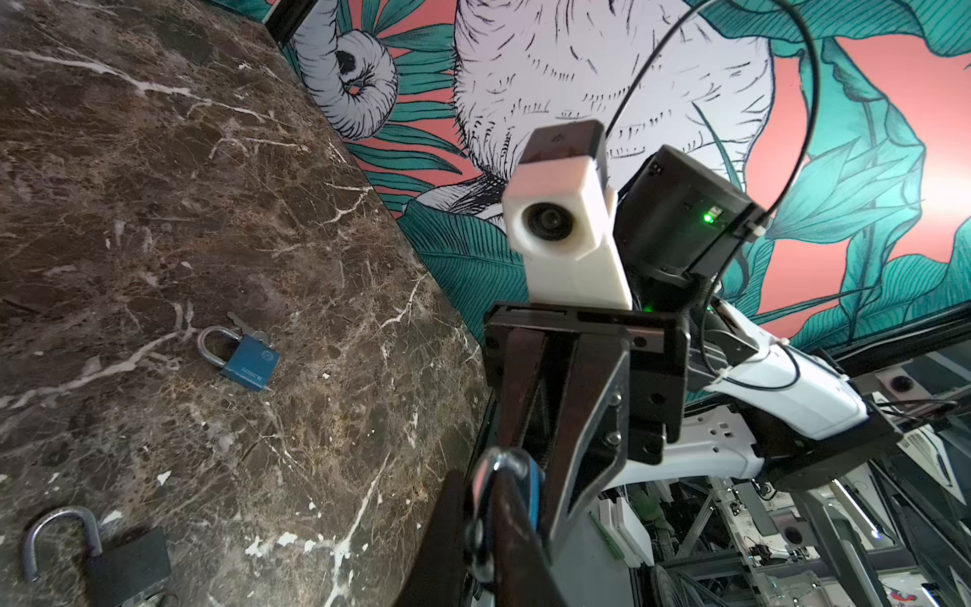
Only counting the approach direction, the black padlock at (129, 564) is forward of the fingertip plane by 2.0 inches.
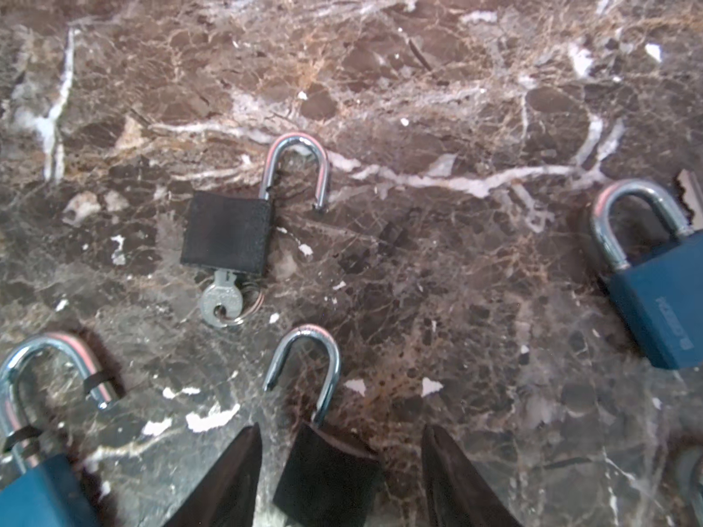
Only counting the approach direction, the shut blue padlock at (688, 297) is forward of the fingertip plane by 0.9 inches.
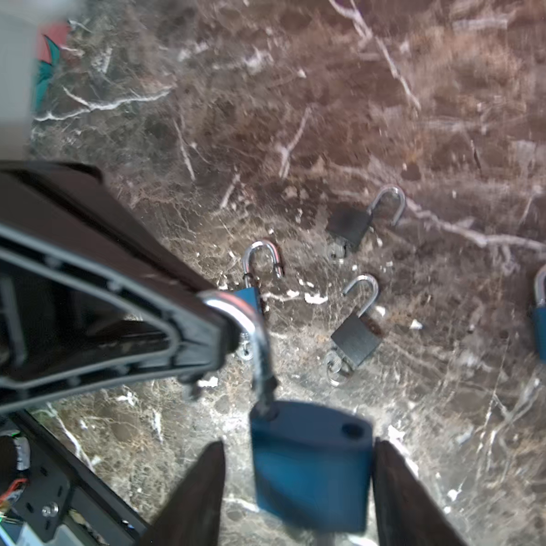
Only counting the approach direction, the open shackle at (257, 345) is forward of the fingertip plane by 0.3 inches.
